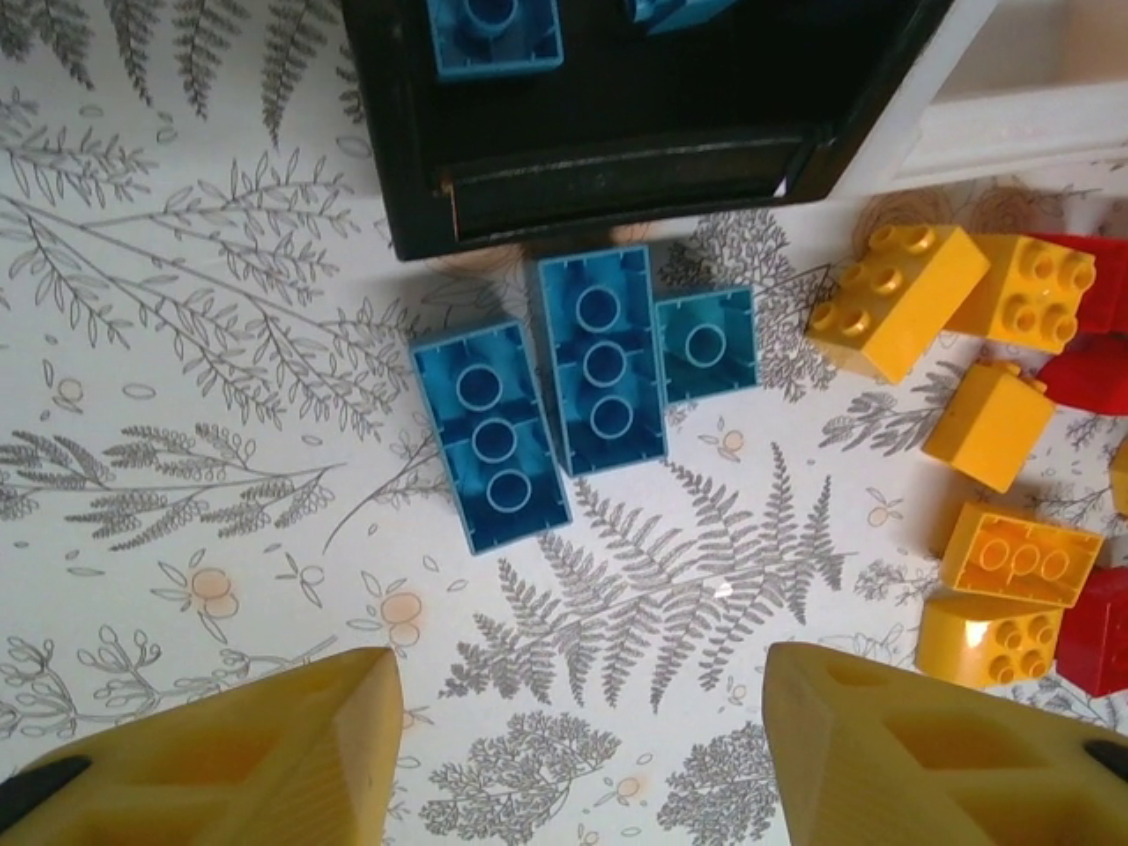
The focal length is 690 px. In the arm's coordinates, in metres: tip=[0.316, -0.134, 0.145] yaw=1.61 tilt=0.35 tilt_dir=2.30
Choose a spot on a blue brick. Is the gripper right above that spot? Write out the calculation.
Blue brick: pixel (476, 374)
Where the gripper would land: (475, 460)
Gap right in the image: about 0.001 m
Gap up in the image: about 0.025 m
Image right, in the arm's axes = (cos(yaw), sin(yaw)) = (cos(1.61), sin(1.61)) = (-0.039, 0.999)
Image up, in the arm's axes = (-sin(yaw), cos(yaw)) = (-0.999, -0.039)
Move = gap right * image right + gap up * image up = 0.001 * (-0.039, 0.999) + 0.025 * (-0.999, -0.039) = (-0.025, 0.000) m
Target = tip + move = (0.316, -0.134) + (-0.025, 0.000) = (0.291, -0.134) m
Distance to move = sqrt((-0.025)^2 + 0.000^2) = 0.025 m
Lined up (within 0.02 m)? 0.025 >= 0.02, so no
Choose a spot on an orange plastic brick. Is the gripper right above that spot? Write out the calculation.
Orange plastic brick: pixel (1005, 554)
Where the gripper would land: (475, 460)
Gap right in the image: about 0.198 m
Gap up in the image: about -0.056 m
Image right, in the arm's axes = (cos(yaw), sin(yaw)) = (cos(1.61), sin(1.61)) = (-0.039, 0.999)
Image up, in the arm's axes = (-sin(yaw), cos(yaw)) = (-0.999, -0.039)
Move = gap right * image right + gap up * image up = 0.198 * (-0.039, 0.999) + (-0.056) * (-0.999, -0.039) = (0.048, 0.200) m
Target = tip + move = (0.316, -0.134) + (0.048, 0.200) = (0.364, 0.066) m
Distance to move = sqrt(0.048^2 + 0.200^2) = 0.206 m
Lined up (within 0.02 m)? 0.206 >= 0.02, so no
